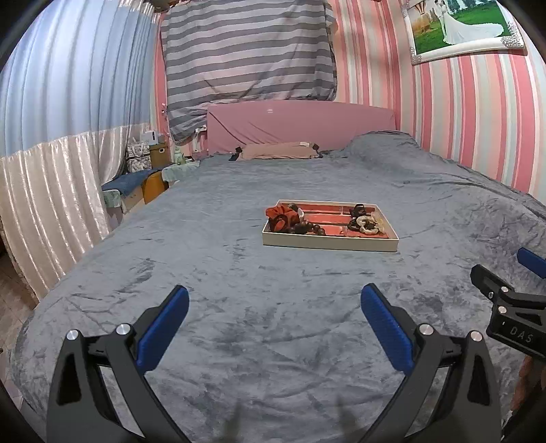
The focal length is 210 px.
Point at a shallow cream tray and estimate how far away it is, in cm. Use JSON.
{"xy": [328, 243], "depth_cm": 47.2}
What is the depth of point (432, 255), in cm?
41.7
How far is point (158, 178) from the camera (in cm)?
182.2
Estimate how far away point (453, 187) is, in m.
0.643
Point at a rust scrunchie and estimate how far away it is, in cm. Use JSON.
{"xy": [281, 216], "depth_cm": 54.8}
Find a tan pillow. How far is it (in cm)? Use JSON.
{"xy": [278, 151], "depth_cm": 180.7}
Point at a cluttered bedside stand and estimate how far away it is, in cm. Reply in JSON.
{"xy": [150, 170], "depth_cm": 179.9}
